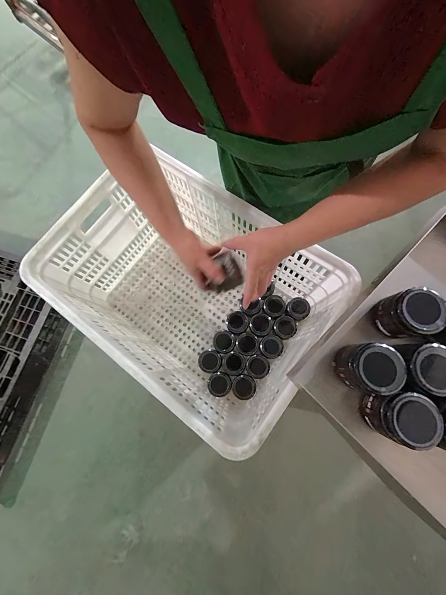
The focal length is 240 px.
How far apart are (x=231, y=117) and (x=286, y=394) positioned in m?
0.416

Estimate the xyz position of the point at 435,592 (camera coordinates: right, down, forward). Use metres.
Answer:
(0.713, 0.989, 0.812)

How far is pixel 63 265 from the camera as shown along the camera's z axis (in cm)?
59.3

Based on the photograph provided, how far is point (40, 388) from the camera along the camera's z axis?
107.9 cm

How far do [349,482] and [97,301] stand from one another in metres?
1.091

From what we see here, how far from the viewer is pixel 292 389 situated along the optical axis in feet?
1.416

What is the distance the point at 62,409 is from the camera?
1005 millimetres

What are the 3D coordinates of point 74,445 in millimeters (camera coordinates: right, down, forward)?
(-593, 593, 969)

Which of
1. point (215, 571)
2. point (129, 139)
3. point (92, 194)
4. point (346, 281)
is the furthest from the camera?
point (215, 571)

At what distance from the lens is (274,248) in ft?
1.274

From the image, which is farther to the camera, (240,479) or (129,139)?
(240,479)

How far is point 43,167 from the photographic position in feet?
4.489

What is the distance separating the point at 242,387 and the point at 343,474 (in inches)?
23.46

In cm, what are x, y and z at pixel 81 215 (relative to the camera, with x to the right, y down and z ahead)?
(-32.1, -18.5, 54.9)

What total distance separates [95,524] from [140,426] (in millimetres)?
364

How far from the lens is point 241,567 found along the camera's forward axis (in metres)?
0.809

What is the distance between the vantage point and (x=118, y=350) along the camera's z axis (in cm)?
46.8

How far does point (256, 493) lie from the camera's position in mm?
882

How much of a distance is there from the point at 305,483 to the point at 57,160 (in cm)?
197.3

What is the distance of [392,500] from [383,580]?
0.242 m

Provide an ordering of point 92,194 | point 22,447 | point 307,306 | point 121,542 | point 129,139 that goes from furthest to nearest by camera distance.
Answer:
1. point 22,447
2. point 121,542
3. point 307,306
4. point 92,194
5. point 129,139

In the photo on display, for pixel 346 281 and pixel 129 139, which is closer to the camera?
pixel 129 139
